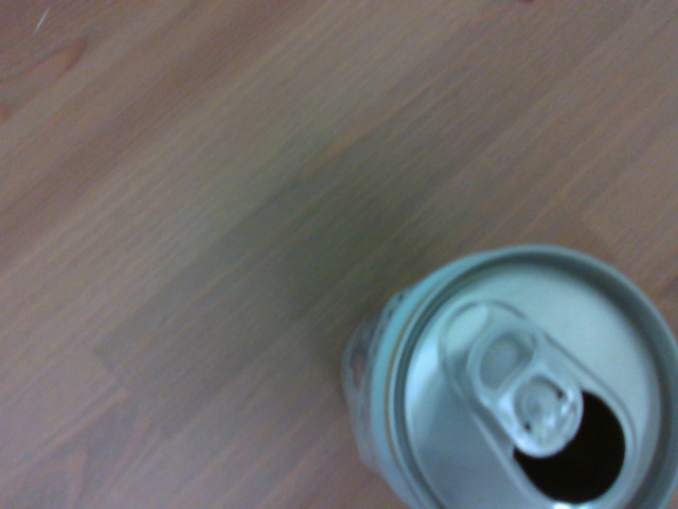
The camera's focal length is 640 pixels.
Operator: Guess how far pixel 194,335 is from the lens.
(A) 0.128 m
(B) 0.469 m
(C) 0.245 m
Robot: (C) 0.245 m
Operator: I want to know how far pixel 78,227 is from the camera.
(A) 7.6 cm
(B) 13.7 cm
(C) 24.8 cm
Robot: (C) 24.8 cm
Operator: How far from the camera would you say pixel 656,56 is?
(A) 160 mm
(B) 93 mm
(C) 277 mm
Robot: (C) 277 mm
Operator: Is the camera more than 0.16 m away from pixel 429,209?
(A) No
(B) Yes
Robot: (B) Yes
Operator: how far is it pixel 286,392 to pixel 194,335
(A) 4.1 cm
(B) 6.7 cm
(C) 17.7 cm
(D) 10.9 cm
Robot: (A) 4.1 cm
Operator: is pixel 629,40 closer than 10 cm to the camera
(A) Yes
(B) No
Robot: (B) No
